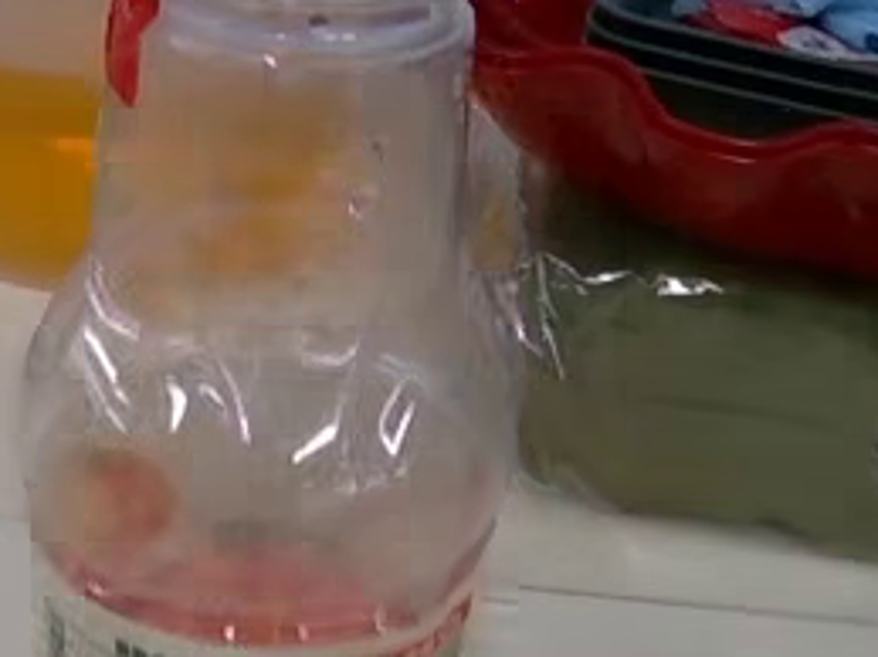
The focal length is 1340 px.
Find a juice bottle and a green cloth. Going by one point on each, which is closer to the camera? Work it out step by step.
Juice bottle: at (269, 411), depth ≈ 14.8 cm
Green cloth: at (703, 387), depth ≈ 31.9 cm
Comparison: 14.8 < 31.9
Closer: juice bottle
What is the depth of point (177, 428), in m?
0.149
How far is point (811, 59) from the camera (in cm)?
33.9
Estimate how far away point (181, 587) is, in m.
0.153
